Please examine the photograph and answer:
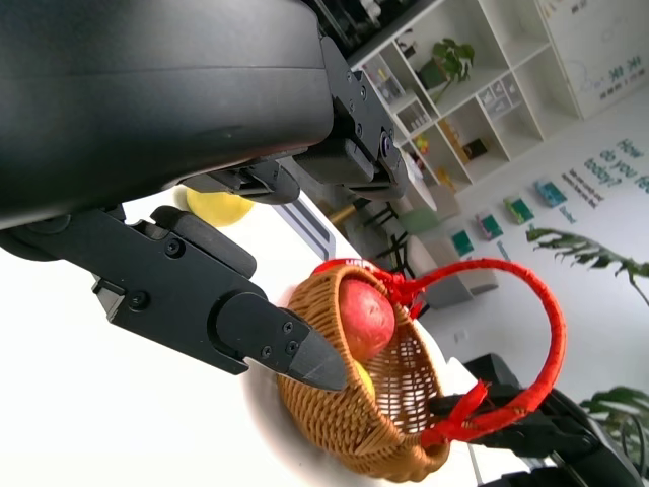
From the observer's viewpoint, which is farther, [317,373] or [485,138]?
[485,138]

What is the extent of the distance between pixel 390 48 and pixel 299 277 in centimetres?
355.0

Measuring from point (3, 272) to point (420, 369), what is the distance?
0.355 m

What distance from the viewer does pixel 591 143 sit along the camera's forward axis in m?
3.431

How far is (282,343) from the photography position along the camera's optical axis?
110mm

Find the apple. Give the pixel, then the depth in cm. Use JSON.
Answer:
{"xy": [365, 316], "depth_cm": 33.8}

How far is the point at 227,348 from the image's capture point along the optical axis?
10.1 centimetres

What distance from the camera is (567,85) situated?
3.487 meters

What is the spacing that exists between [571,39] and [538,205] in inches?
54.05

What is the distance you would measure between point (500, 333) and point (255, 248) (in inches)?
115.91

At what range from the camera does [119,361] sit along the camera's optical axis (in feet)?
0.749

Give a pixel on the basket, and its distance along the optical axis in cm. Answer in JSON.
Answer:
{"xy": [375, 416], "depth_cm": 26.2}

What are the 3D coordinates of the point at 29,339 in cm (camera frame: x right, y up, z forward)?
(-14.8, -4.7, 19.5)

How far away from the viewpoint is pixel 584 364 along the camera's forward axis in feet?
8.117

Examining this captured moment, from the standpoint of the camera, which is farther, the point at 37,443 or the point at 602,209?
the point at 602,209

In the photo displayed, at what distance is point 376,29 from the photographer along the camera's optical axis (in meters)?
3.424

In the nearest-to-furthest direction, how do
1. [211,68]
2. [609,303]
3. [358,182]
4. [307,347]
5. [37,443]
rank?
[211,68] < [307,347] < [358,182] < [37,443] < [609,303]

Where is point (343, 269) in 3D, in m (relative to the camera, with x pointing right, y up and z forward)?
(0.011, -0.022, 0.341)

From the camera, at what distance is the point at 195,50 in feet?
0.201
